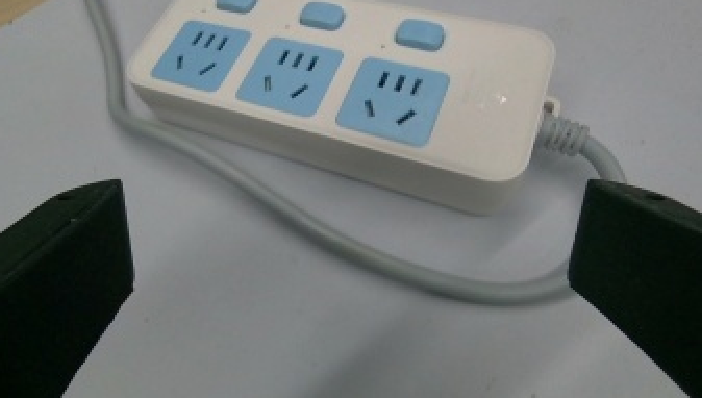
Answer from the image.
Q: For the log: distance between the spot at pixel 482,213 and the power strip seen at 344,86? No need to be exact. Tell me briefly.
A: My estimate is 70 mm.
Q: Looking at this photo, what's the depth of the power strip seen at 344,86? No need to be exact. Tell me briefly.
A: Depth: 172 mm.
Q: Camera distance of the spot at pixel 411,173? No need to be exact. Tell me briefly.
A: 165 mm from the camera.
